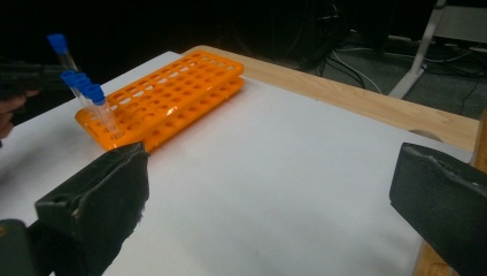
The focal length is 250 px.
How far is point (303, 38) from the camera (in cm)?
154.8
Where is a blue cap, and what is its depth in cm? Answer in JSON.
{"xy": [56, 39], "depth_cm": 29.9}
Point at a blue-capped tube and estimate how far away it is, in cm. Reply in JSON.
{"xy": [102, 107], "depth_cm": 27.9}
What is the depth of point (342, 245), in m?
0.229
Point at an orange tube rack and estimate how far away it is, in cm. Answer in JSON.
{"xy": [160, 104], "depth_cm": 35.5}
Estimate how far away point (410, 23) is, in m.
1.723
